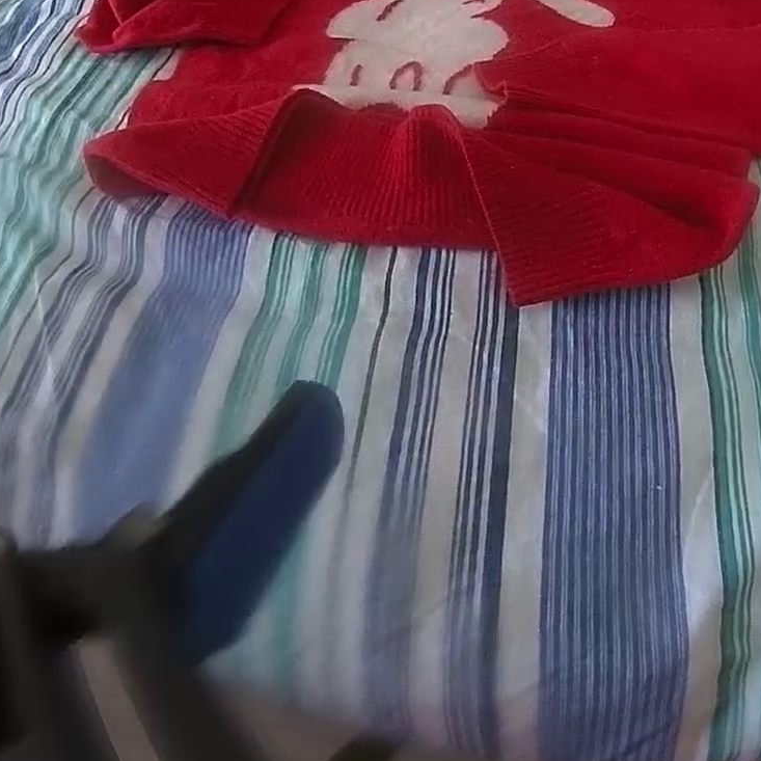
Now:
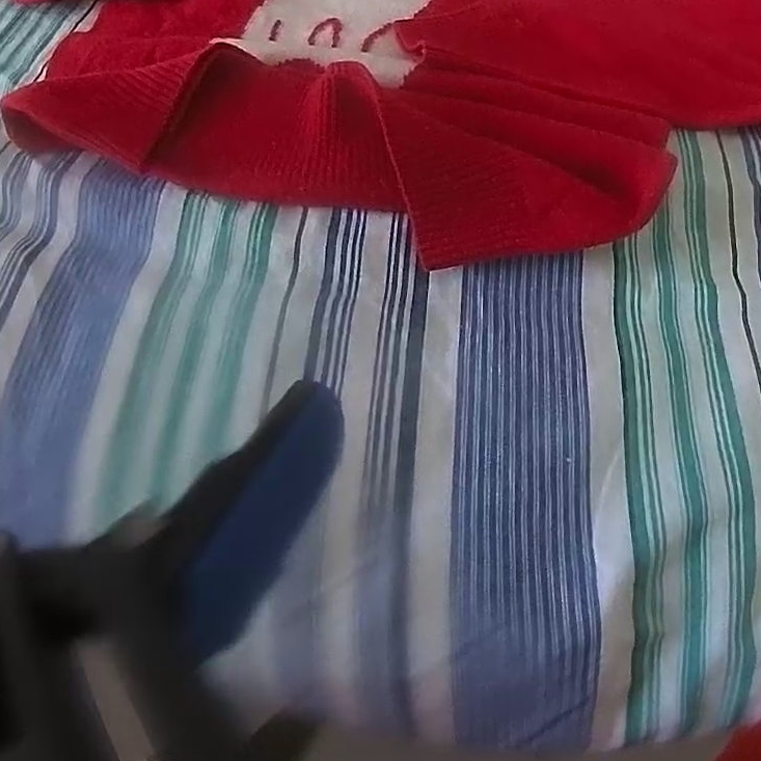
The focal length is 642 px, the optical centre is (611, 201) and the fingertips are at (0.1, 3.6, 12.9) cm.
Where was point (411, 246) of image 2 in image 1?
[501, 282]
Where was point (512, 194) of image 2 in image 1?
[598, 229]
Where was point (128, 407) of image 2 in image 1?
[219, 441]
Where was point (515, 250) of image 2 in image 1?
[603, 284]
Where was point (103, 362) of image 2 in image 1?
[193, 398]
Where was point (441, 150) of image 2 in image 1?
[527, 187]
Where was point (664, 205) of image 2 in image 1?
[749, 234]
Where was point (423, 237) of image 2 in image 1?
[512, 273]
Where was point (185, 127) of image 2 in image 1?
[271, 171]
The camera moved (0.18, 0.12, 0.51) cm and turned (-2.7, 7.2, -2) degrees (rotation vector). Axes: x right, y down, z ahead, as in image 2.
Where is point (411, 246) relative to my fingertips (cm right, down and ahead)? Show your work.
In image 1: (501, 282)
Lens distortion: small
Corrected for the turn = (501, 282) rotated by (2.7, -7.2, 2) degrees = (414, 248)
Shift in x = 414 - 411 = 3 px, too small to triangulate
Depth by eye ≈ 26.0 cm
Right of the camera ≈ -8.4 cm
Down from the camera ≈ 1.9 cm
From the fingertips = (right, down, depth) - fingertips = (-8.4, 1.9, 26.0) - (0.1, 3.6, 12.9) = (-8.5, -1.7, 13.1) cm
Between the fingers? no
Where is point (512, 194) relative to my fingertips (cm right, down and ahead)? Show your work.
In image 1: (598, 229)
Lens distortion: small
Corrected for the turn = (598, 229) rotated by (2.7, -7.2, 2) degrees = (516, 197)
Shift in x = 516 - 512 = 4 px, too small to triangulate
Depth by eye ≈ 28.6 cm
Right of the camera = (x - centre x) · depth / focal length = (512 - 611) · 28.6 / 642 = -4.4 cm
Down from the camera = (y - centre y) · depth / focal length = (194 - 201) · 28.6 / 642 = -0.3 cm
From the fingertips = (right, down, depth) - fingertips = (-4.4, -0.3, 28.6) - (0.1, 3.6, 12.9) = (-4.5, -3.9, 15.7) cm
Between the fingers? no
